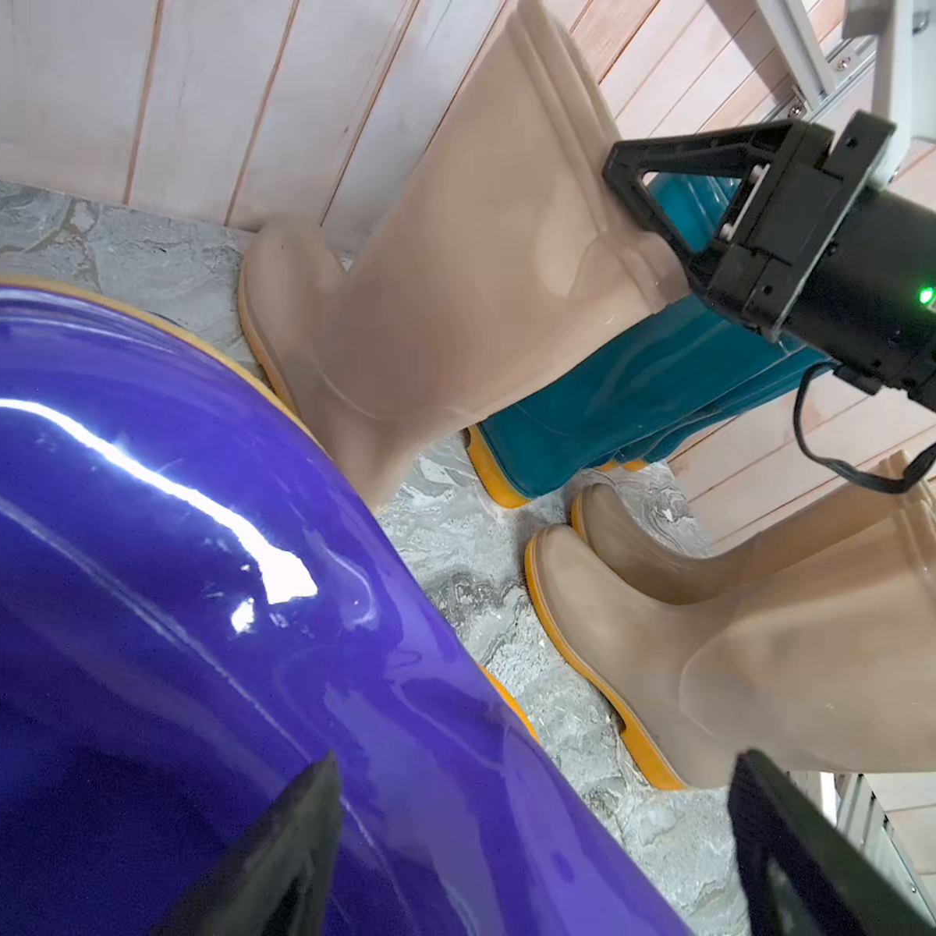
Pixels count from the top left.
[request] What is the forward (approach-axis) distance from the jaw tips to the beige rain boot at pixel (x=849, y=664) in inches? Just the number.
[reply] 7.3
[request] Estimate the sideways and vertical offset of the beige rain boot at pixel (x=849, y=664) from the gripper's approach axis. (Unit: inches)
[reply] right: 7.9; down: 6.4
